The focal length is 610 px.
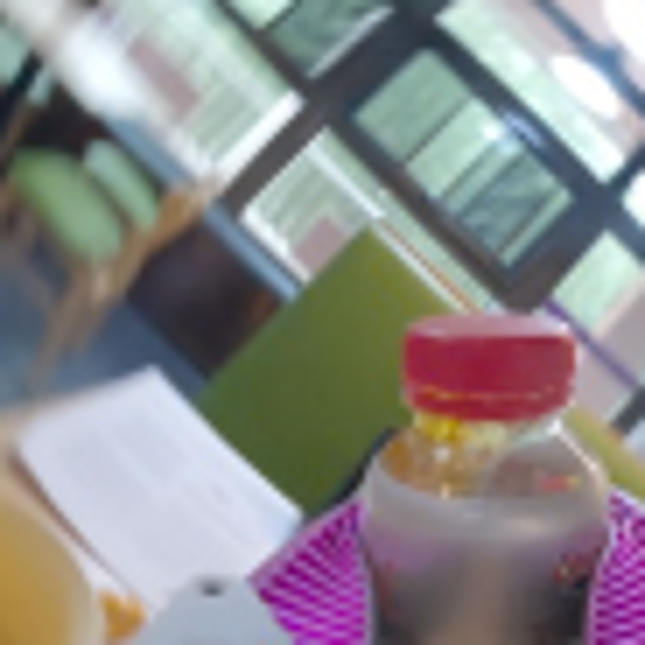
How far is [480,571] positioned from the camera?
99mm

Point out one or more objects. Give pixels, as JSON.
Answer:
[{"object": "clear plastic bottle", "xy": [473, 578]}]

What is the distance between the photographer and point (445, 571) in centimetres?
10.1

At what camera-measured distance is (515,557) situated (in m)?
0.10

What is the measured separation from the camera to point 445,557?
0.329 ft
